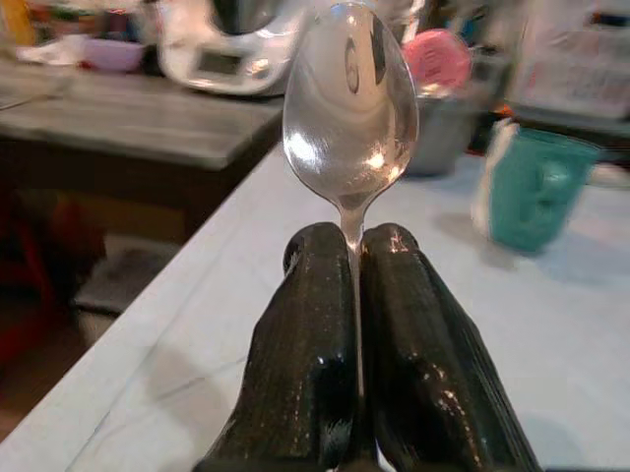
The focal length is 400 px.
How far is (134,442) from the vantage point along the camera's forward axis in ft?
0.472

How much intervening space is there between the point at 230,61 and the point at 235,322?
755mm

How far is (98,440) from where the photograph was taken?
143 mm

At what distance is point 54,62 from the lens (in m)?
0.979

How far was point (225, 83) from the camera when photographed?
0.825 m

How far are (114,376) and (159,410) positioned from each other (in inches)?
1.10

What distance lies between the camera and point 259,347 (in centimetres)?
6.2

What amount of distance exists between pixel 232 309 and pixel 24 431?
0.103 m

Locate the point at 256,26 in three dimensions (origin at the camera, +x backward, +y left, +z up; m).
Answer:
(-0.863, 0.125, 0.439)

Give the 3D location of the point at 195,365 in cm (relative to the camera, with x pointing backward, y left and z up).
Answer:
(-18.1, 5.4, -6.2)

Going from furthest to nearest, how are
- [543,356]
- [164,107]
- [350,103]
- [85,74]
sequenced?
[85,74] > [164,107] > [543,356] > [350,103]

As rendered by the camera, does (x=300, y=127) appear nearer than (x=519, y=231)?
Yes

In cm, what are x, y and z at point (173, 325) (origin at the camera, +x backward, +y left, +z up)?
(-20.3, 7.2, -5.0)

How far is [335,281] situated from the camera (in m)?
0.070

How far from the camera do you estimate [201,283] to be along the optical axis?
23.9 cm

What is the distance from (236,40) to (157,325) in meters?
0.797

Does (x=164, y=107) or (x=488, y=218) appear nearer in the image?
(x=488, y=218)

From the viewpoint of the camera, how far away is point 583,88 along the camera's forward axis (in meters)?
0.705

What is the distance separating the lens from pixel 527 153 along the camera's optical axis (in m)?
0.300

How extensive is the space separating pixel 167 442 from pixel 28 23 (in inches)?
46.31

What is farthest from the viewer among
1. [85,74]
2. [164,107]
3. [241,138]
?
[85,74]

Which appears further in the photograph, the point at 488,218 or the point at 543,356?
the point at 488,218

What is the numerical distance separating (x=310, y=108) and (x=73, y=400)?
14.4 cm
